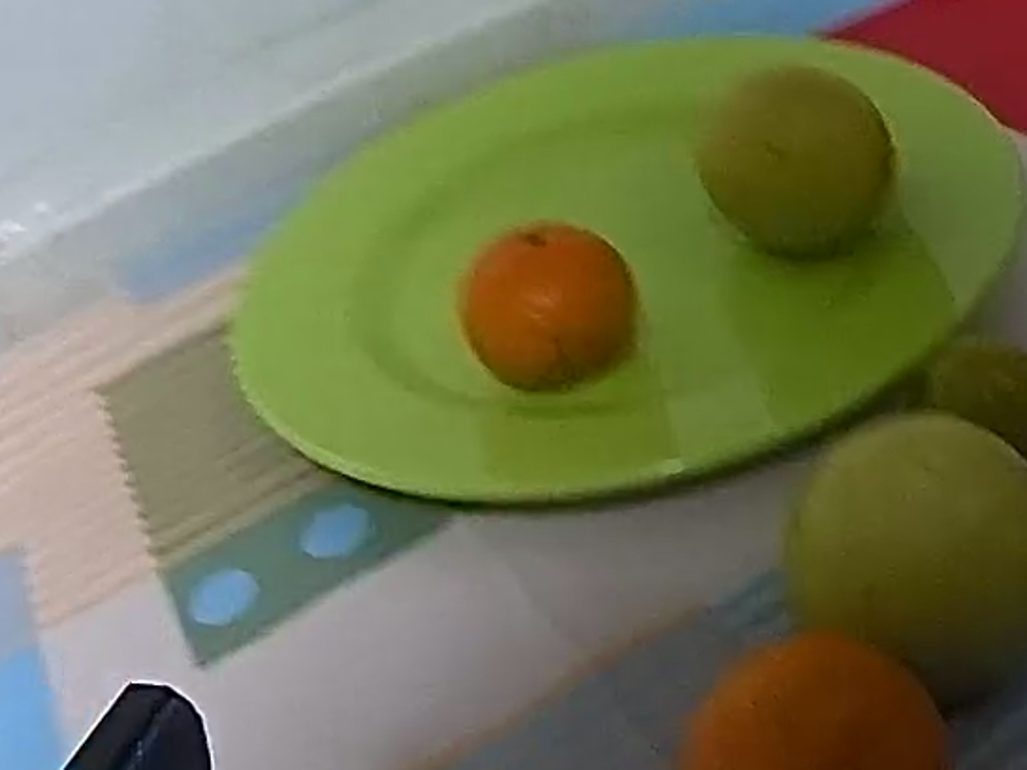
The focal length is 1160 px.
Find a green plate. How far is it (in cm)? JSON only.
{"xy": [753, 349], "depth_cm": 27.6}
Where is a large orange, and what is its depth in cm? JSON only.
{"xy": [815, 755], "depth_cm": 15.5}
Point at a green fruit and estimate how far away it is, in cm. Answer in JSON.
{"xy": [920, 545], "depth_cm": 17.6}
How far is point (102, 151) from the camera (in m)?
0.35
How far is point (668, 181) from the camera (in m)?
0.35
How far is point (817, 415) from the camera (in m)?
0.23
